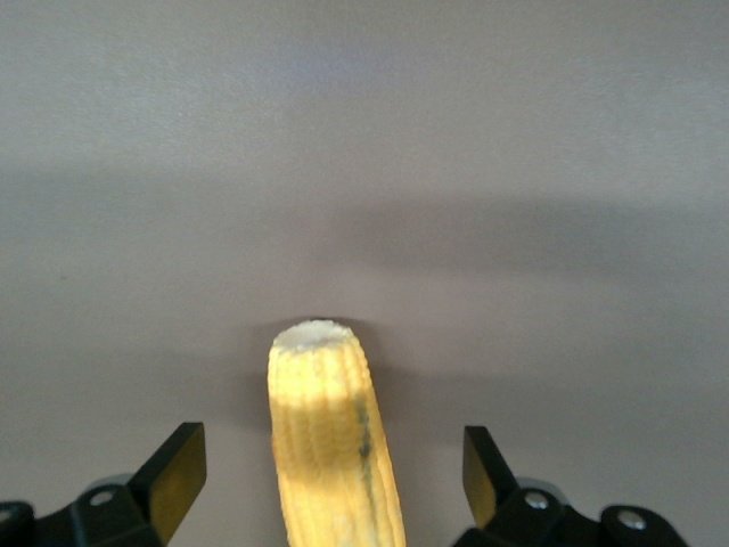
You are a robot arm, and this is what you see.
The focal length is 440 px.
Operator: I'm wondering how far the corn located at (328, 446) is from the spot at pixel (441, 76). [centimeters] Just the number.
Robot: 13.9
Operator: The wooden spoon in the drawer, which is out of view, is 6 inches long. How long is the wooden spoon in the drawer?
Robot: The wooden spoon is 6 inches long.
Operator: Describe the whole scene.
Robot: A piece of corn on the cob with a flat, pale end sits near the bottom middle of the view, against a plain grey surface. Two black gripper fingers reach in from the lower left and lower right corners. Soft shadows fall across the surface.
Operator: For the log: distance between the spot at pixel (234, 92) and the spot at pixel (115, 402) in centimeters? Just the number.
Robot: 14.4
Operator: Which object, the spot at pixel (689, 411) or the spot at pixel (234, 92), has more distance to the camera?
Robot: spot at pixel (689, 411)
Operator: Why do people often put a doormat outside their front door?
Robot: It lets people wipe dirt and water off their shoes before going inside.
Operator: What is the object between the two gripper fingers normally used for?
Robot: Eating as food
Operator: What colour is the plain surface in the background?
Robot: Grey
